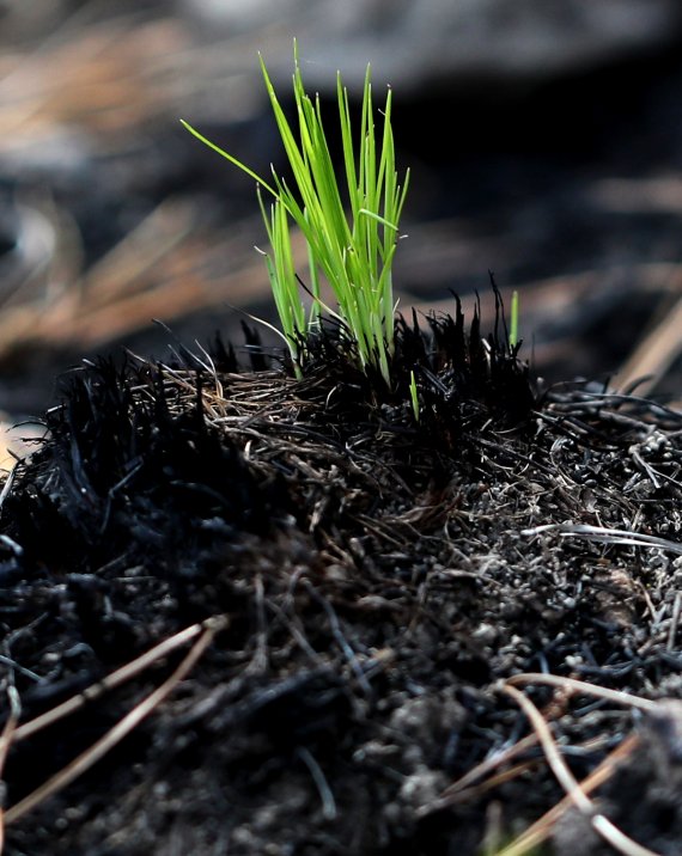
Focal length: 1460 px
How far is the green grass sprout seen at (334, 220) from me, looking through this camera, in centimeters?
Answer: ~35.0 cm.
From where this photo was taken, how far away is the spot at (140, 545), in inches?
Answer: ~13.1 in.
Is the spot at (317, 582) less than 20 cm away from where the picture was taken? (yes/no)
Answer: No.
